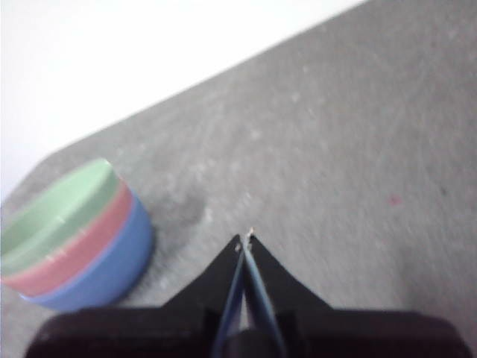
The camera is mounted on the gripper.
Query: How far am I from the green bowl at (45, 235), measured at the fingertips?
Result: ~22.2 cm.
